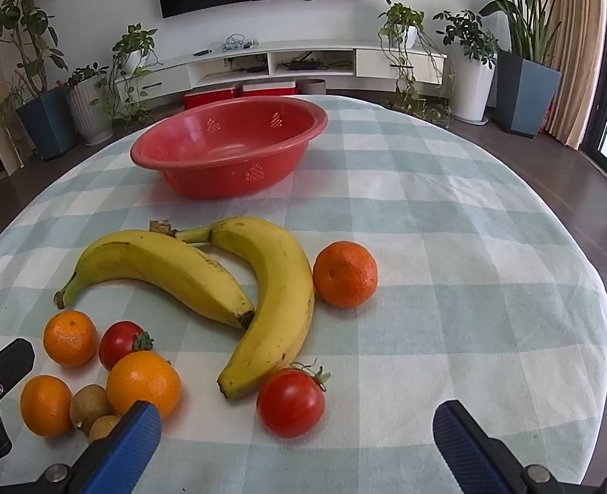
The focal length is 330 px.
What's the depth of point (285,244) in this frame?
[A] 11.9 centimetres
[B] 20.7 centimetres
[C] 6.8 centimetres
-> B
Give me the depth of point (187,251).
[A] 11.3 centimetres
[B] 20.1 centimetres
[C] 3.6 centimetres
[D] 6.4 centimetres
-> B
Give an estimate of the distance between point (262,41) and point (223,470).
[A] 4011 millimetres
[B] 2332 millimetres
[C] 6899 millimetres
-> B
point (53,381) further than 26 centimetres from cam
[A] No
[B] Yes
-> A
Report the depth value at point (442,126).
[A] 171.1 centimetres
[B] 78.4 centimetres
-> A
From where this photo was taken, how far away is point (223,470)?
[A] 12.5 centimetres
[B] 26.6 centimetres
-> A
